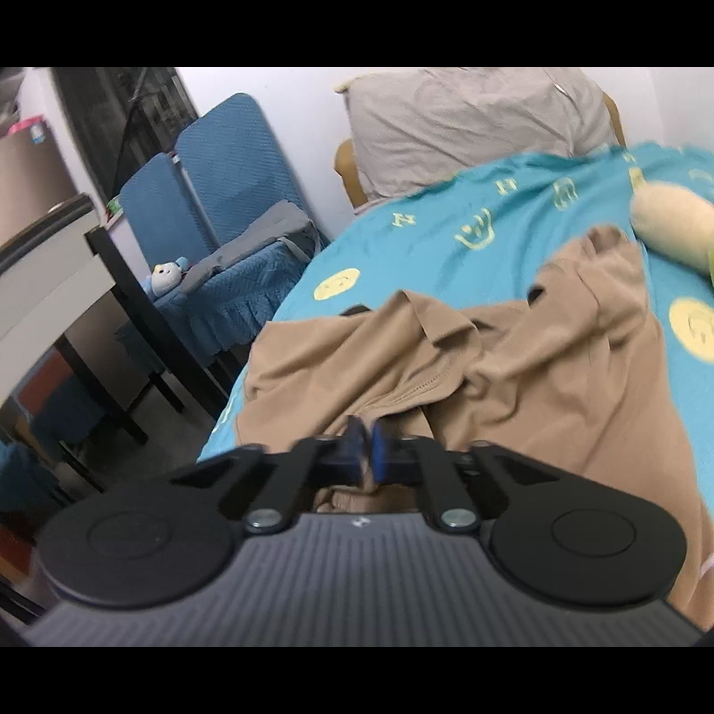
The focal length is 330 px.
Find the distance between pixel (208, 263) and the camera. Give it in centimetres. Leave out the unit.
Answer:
84.8
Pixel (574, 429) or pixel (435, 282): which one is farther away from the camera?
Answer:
pixel (435, 282)
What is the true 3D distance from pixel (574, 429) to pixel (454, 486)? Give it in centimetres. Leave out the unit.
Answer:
9.9
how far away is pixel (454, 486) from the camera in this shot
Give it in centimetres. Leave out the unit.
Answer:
6.8
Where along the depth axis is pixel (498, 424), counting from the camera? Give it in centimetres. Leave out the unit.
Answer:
15.5
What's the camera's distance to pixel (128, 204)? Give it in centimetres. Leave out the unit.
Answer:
105.7
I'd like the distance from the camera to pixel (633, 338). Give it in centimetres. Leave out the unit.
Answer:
14.0
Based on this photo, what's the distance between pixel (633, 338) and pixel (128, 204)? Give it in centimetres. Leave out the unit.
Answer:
158.4
